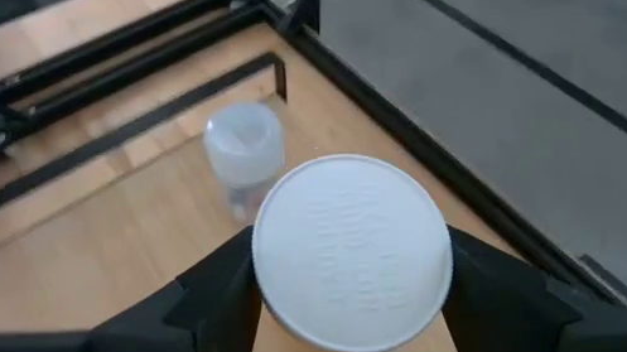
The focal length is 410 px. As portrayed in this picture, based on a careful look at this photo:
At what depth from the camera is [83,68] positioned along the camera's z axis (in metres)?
0.46

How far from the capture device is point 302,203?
95mm

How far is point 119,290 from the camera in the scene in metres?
0.34

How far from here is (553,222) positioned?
3.717 ft

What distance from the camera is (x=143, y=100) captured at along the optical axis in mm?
454

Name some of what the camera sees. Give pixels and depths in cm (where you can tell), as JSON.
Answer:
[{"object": "white cap", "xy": [292, 220], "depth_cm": 9.4}, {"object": "clear bottle", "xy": [245, 146]}]

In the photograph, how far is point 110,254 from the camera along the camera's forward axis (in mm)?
359

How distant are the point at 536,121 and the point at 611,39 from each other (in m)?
0.56

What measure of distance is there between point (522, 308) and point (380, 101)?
0.37m

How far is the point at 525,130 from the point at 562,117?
0.14 meters

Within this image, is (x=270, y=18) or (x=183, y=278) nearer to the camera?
(x=183, y=278)

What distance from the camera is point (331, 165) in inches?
3.86

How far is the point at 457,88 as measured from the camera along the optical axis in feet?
4.62

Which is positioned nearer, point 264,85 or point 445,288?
point 445,288

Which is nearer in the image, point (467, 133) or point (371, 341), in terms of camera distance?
point (371, 341)

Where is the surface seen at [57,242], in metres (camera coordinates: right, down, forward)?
(-0.228, 0.059, 0.365)

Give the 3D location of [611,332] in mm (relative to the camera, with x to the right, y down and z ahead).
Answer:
(41, 22, 55)

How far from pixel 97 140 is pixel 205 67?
0.469 ft
